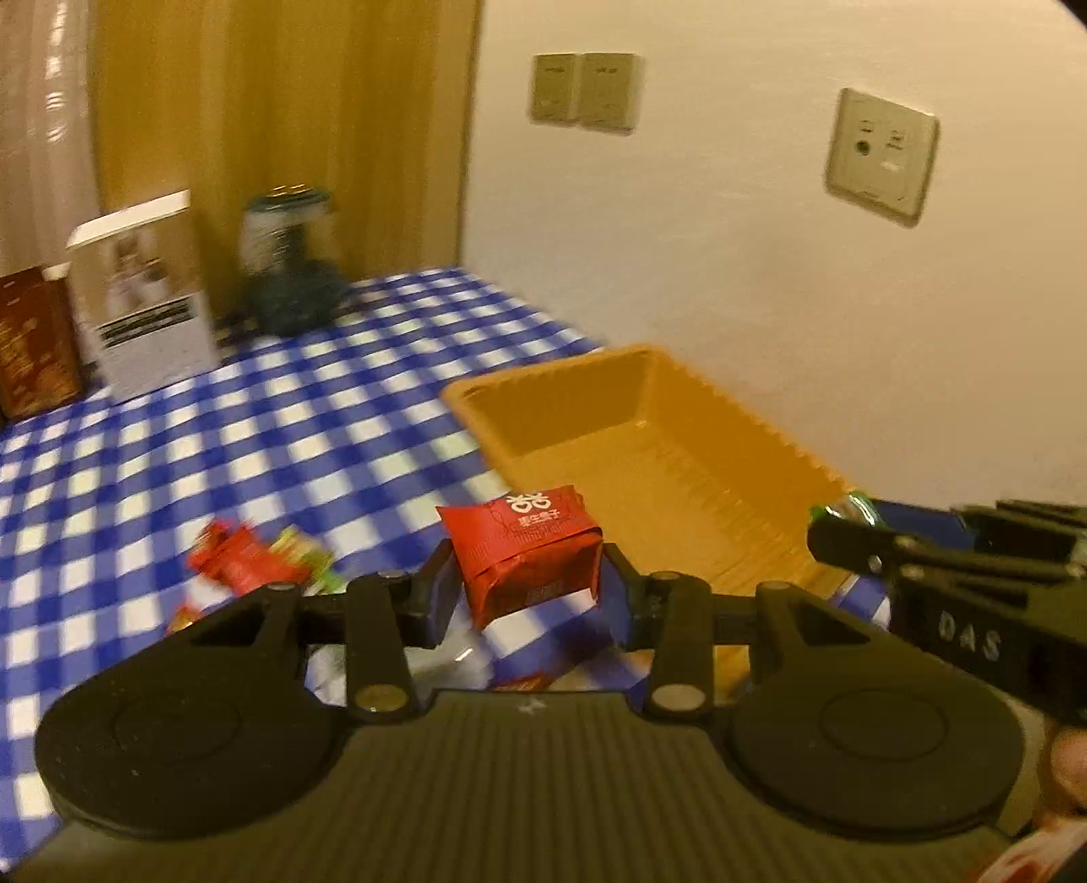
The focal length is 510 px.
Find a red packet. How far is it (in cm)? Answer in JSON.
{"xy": [526, 550], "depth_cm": 13.5}
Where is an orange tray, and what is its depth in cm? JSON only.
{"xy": [685, 479], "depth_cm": 40.1}
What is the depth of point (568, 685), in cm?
25.1
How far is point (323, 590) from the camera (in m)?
0.26
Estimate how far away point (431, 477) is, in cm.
38.1
